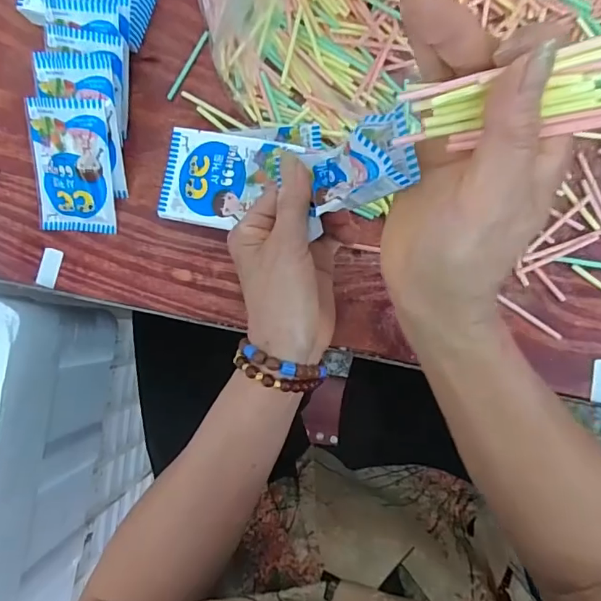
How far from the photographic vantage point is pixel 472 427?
0.278m

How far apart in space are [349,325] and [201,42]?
0.869ft

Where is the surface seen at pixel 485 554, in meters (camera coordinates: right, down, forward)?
(0.139, 0.196, 0.395)

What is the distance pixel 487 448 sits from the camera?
0.926 feet

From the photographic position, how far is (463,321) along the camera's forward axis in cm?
23.6

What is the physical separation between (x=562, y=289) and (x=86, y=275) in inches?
14.73

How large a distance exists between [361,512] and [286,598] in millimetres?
113

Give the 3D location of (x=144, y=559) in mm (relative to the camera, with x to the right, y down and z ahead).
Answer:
(-100, 164, 302)

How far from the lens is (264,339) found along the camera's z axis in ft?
0.973

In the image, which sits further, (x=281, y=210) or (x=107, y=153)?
(x=107, y=153)

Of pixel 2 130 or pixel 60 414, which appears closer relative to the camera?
pixel 2 130

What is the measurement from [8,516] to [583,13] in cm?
60.3

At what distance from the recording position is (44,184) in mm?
379

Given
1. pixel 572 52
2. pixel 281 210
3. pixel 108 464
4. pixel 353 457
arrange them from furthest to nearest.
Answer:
pixel 108 464, pixel 353 457, pixel 281 210, pixel 572 52

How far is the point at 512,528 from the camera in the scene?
0.310 m

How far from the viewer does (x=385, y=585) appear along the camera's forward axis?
0.347m

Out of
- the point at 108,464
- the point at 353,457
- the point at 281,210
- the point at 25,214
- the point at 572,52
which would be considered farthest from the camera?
the point at 108,464

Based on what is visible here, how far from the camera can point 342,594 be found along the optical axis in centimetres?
30.8

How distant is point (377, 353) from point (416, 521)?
14.6 cm

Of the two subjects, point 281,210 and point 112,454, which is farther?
point 112,454

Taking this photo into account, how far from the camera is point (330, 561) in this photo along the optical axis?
356mm

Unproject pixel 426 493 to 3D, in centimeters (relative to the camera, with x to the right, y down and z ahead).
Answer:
(10.6, 16.7, 43.6)

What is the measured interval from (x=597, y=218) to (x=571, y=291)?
5.6 centimetres
